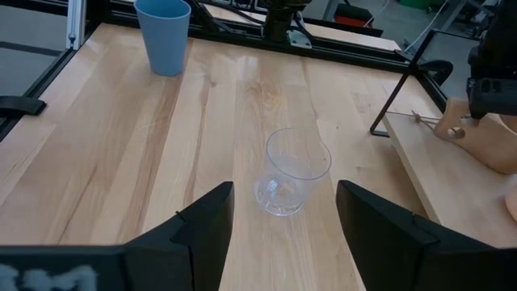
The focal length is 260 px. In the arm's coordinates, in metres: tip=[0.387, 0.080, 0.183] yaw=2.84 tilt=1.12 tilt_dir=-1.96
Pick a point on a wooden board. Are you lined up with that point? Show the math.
Wooden board: pixel (462, 190)
Where the gripper would land if lowered straight down: below the picture
Offset right in the picture: about 0.288 m
Offset up in the picture: about 0.131 m
Picture right, in the arm's axes = (cos(yaw), sin(yaw)) = (cos(2.84), sin(2.84)) = (-0.955, 0.297)
Picture up, in the arm's axes = (-sin(yaw), cos(yaw)) = (-0.297, -0.955)
Move = offset right * picture right + offset up * picture up = 0.288 * (-0.955, 0.297) + 0.131 * (-0.297, -0.955) = (-0.314, -0.040) m
Target = tip + move = (0.387, 0.080) + (-0.314, -0.040) = (0.073, 0.040) m
Length of the move = sqrt((-0.314)^2 + (-0.040)^2) = 0.317 m
Lined up (within 0.02 m)? 0.317 >= 0.02, so no
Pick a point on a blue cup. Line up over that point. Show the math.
Blue cup: pixel (166, 65)
Where the gripper would land if lowered straight down: below the picture
Offset right in the picture: about -0.142 m
Offset up in the picture: about 0.334 m
Picture right, in the arm's axes = (cos(yaw), sin(yaw)) = (cos(2.84), sin(2.84)) = (-0.955, 0.297)
Picture up, in the arm's axes = (-sin(yaw), cos(yaw)) = (-0.297, -0.955)
Move = offset right * picture right + offset up * picture up = -0.142 * (-0.955, 0.297) + 0.334 * (-0.297, -0.955) = (0.036, -0.361) m
Target = tip + move = (0.387, 0.080) + (0.036, -0.361) = (0.423, -0.281) m
Length of the move = sqrt(0.036^2 + (-0.361)^2) = 0.363 m
Already lined up (within 0.02 m)? 0.363 >= 0.02, so no
